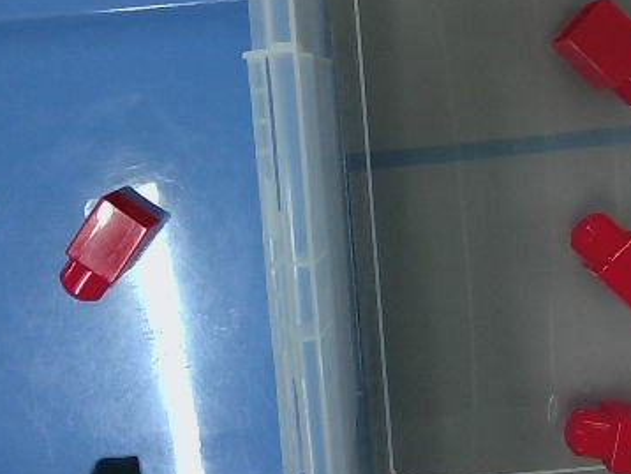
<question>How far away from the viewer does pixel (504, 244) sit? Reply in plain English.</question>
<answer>Seen from the camera, pixel (504, 244) lies at a depth of 46.7 cm.</answer>
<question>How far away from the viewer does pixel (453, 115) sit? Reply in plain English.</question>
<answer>Seen from the camera, pixel (453, 115) lies at a depth of 45.6 cm.</answer>
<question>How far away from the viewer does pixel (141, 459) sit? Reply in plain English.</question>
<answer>Seen from the camera, pixel (141, 459) lies at a depth of 49.1 cm.</answer>
